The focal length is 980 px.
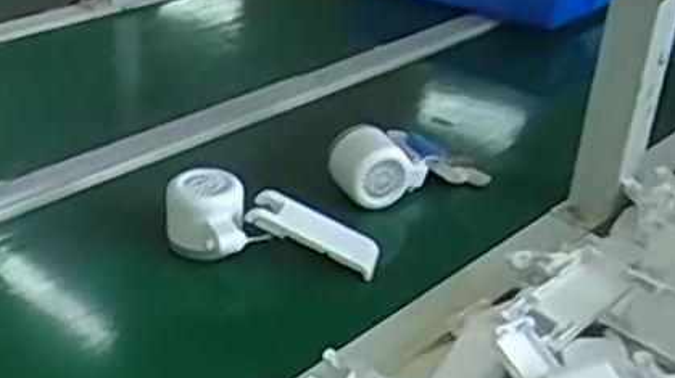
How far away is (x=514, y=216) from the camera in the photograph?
855 mm

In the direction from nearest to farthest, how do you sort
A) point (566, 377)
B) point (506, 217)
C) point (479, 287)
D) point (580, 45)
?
point (566, 377) < point (479, 287) < point (506, 217) < point (580, 45)

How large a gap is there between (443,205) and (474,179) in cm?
3.8

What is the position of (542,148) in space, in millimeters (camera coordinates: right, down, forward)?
(274, -54, 1338)

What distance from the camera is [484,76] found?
130.5 centimetres

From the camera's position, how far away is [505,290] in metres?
0.68

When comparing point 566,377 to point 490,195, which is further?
point 490,195

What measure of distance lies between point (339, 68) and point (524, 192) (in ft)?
1.51

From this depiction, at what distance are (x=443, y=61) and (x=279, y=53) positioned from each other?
0.792ft

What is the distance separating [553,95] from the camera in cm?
126.2

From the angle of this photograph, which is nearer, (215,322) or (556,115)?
(215,322)

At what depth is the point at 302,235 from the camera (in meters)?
0.72

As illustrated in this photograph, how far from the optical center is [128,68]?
1.24m

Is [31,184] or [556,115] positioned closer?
[31,184]

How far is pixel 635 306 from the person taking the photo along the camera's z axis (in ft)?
2.00

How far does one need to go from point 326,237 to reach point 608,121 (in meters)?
0.24

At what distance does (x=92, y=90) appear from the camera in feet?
4.23

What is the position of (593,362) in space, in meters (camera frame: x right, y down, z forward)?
(0.146, 0.100, 0.567)

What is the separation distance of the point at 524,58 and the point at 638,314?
686mm

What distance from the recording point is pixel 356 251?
2.413 feet

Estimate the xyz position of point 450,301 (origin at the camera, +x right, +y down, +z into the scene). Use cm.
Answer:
(7.7, 7.7, 66.9)

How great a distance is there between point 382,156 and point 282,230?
0.429 feet

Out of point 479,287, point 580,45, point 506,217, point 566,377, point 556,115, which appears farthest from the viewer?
point 556,115
